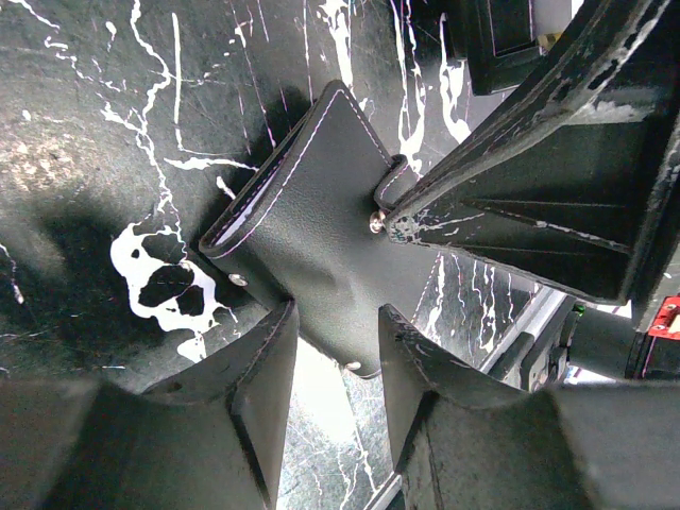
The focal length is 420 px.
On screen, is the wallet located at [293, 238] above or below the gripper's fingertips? above
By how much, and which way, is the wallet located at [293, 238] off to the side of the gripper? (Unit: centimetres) left: 1.4 cm
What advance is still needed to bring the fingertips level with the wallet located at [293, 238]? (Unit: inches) 0.5 in
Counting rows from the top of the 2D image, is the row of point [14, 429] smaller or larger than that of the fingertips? larger
